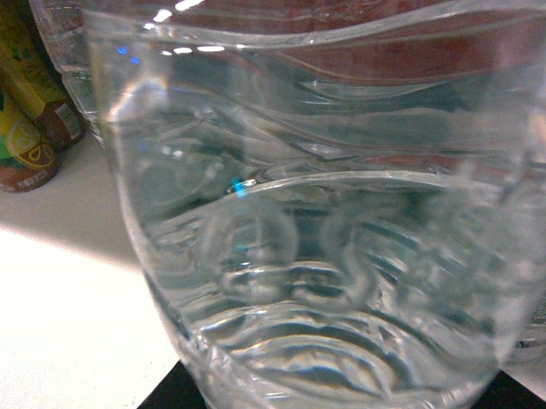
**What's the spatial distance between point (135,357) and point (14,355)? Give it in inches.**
3.1 in

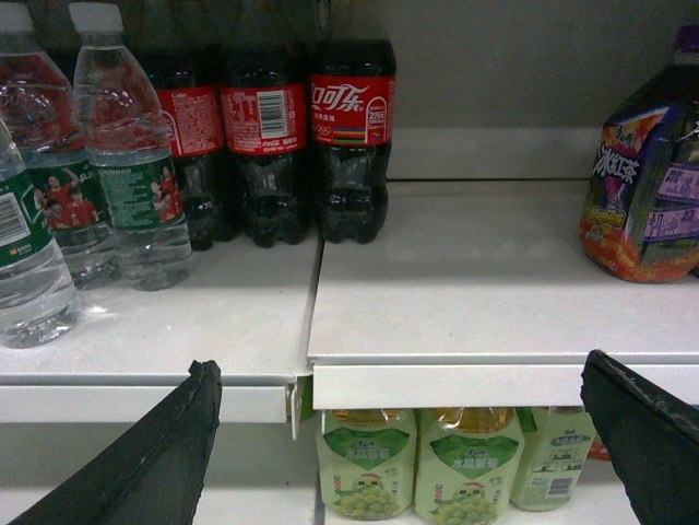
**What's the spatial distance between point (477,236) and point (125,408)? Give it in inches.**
14.0 in

